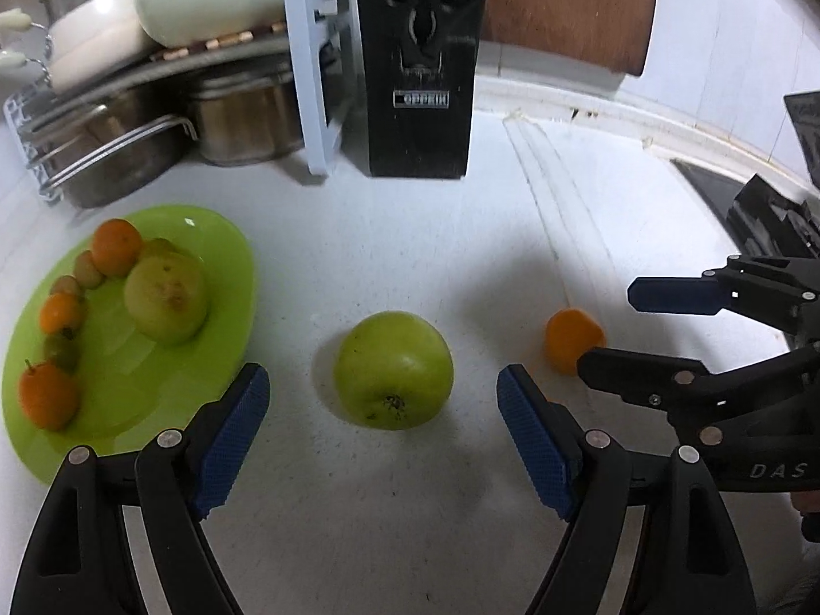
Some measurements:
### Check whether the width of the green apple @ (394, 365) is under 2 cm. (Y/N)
N

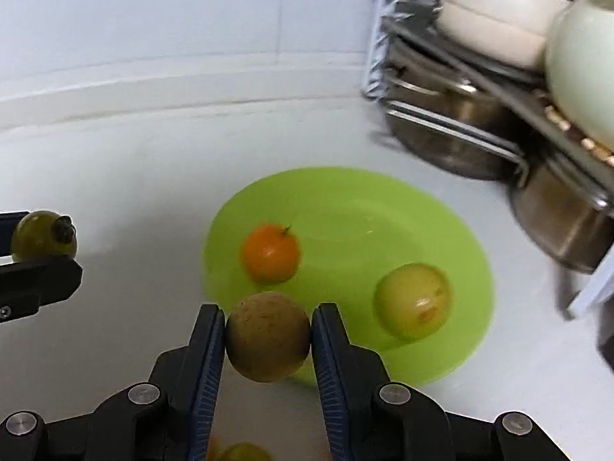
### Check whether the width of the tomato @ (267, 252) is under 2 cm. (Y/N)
N

